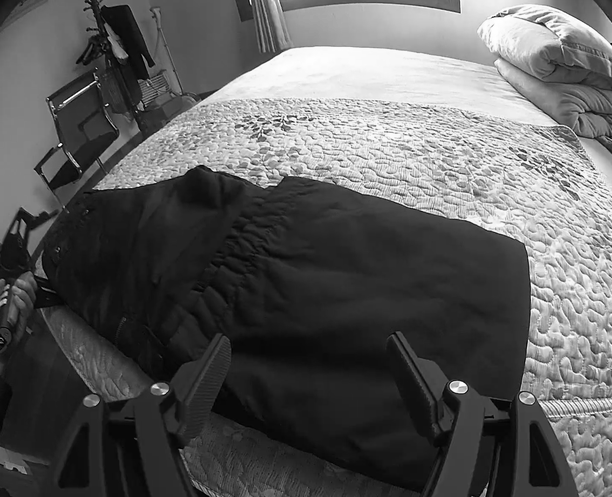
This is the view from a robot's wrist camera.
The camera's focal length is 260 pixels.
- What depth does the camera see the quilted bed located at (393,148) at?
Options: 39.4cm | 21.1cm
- 39.4cm
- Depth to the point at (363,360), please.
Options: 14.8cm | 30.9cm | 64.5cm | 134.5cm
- 14.8cm
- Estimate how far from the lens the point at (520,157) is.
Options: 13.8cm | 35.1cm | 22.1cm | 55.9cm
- 35.1cm
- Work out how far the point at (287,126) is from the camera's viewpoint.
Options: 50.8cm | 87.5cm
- 50.8cm
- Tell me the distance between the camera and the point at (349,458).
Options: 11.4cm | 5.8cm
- 11.4cm
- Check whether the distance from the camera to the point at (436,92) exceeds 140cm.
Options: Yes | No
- No
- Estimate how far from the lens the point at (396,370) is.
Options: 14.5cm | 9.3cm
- 9.3cm
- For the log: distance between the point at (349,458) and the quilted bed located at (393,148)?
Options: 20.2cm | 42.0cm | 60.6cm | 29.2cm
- 42.0cm
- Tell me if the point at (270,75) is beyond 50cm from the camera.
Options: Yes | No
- Yes
